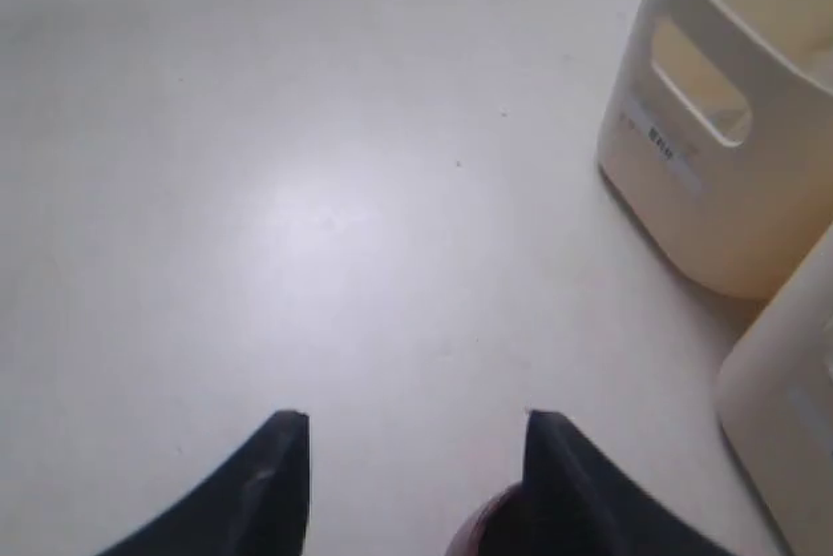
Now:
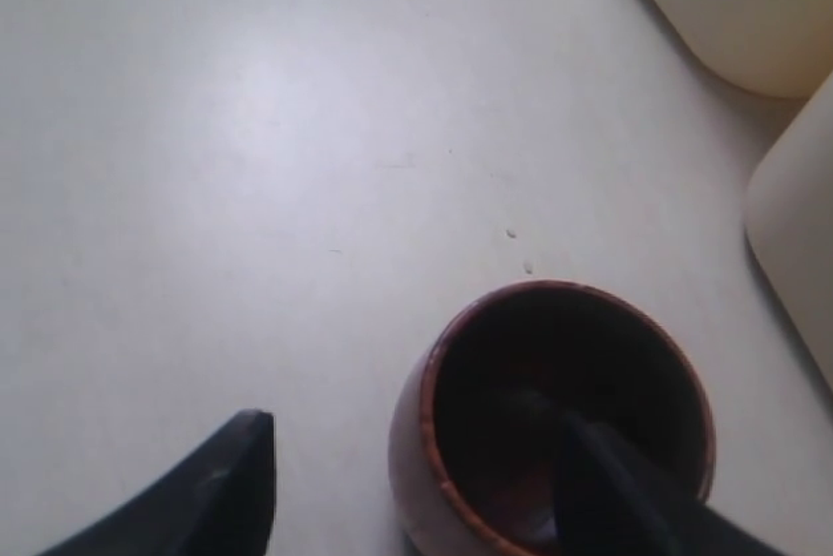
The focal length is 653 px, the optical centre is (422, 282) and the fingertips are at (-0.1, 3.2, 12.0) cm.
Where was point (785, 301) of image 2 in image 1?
[750, 475]
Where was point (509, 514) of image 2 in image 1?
out of view
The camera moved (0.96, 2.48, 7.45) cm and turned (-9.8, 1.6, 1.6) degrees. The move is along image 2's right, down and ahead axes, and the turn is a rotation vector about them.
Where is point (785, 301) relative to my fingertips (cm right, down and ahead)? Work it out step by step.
Same point in image 1: (750, 475)
Lens distortion: small
Without the rotation = (750, 475) rotated by (9.8, -1.6, -1.6) degrees = (721, 348)
Disparity in x = 721 - 785 = -64 px
Pixels from centre = 721 - 422 = 299 px
Depth = (focal length * move right - pixels from centre * move ahead) / disparity = (653 * 0.96 - 299 * 7.45) / (-64) = (626.88 - 2227.55) / (-64) = -1600.67 / (-64) = 25.0 cm
Right of the camera ≈ 13.7 cm
Down from the camera ≈ 0.7 cm
Offset = (right, down, depth) - fingertips = (13.7, 0.7, 25.0) - (-0.1, 3.2, 12.0) = (13.8, -2.5, 13.0) cm
If I closed now, would that point be between the fingertips? no
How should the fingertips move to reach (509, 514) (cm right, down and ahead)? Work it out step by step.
Same point in image 1: out of view, so can't triangulate
Depth ≈ 19.5 cm
Right of the camera = (x - centre x) * depth / focal length = (509 - 422) * 19.5 / 653 = 2.6 cm
Down from the camera = (y - centre y) * depth / focal length = (514 - 282) * 19.5 / 653 = 6.9 cm
Offset = (right, down, depth) - fingertips = (2.6, 6.9, 19.5) - (-0.1, 3.2, 12.0) = (2.7, 3.7, 7.5) cm
If I closed now, would that point be between the fingertips? no
